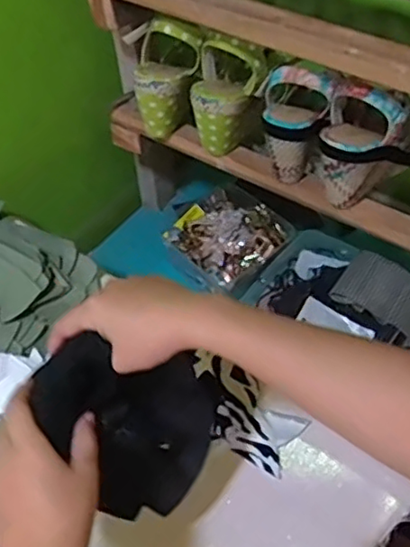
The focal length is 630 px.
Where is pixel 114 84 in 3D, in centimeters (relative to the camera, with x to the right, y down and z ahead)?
(-13.4, -28.5, 93.2)

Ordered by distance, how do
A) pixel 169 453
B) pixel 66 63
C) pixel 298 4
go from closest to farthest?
1. pixel 169 453
2. pixel 66 63
3. pixel 298 4

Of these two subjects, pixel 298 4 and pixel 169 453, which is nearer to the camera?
pixel 169 453

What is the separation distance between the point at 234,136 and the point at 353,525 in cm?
44.5

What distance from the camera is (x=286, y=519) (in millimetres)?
610

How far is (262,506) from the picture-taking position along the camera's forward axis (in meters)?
0.619

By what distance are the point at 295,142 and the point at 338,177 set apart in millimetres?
62

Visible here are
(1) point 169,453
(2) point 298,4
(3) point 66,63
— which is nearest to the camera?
(1) point 169,453

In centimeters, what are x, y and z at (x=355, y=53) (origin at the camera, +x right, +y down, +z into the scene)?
(14.0, -20.4, 56.3)

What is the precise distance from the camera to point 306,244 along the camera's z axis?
3.086 ft

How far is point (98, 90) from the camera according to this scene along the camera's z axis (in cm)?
92.8

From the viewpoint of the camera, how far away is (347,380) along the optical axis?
385mm

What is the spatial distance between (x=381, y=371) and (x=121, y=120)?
58.3 cm

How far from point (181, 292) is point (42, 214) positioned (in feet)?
1.779

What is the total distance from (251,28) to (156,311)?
0.329 metres

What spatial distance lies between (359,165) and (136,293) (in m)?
0.307

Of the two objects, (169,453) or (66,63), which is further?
(66,63)

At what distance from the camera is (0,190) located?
0.860 m

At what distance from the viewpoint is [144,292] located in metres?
0.464

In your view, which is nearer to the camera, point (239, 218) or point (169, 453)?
point (169, 453)

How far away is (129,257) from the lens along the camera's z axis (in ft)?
3.304

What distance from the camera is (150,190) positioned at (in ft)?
3.430

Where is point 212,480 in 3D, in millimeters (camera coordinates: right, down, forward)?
(8, 202, 630)
